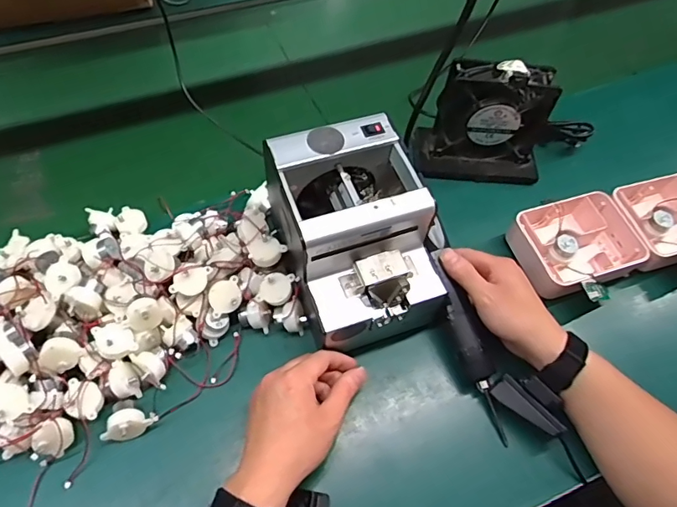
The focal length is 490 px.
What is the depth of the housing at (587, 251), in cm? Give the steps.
Endpoints: (518, 262), (630, 226)
Real span: about 13.7 cm
Span in pixels = sqrt((630 - 518)^2 + (262 - 226)^2) = 118 px
Distance from the camera = focal length * real span / span in pixels = 490 * 13.7 / 118 = 56.9 cm
